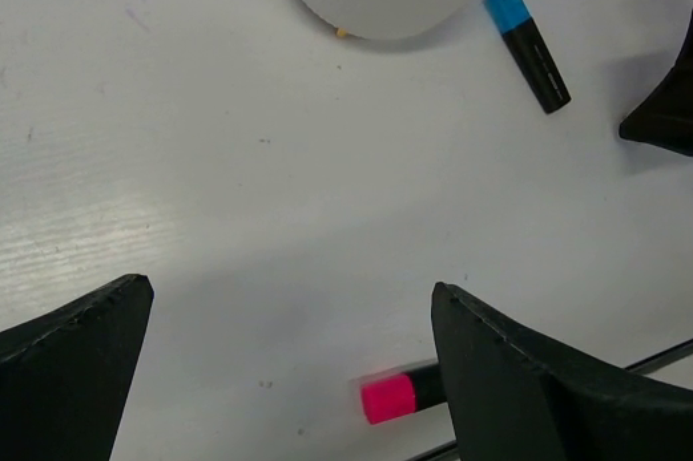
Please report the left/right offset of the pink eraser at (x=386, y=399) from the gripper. 57 millimetres right.
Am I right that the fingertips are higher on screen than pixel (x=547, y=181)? No.
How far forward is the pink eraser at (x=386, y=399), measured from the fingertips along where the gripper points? 52 millimetres.
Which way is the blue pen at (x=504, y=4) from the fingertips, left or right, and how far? 153 millimetres right.
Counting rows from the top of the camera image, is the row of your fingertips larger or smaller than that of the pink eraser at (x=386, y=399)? Smaller.
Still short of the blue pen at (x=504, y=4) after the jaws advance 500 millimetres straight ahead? No.
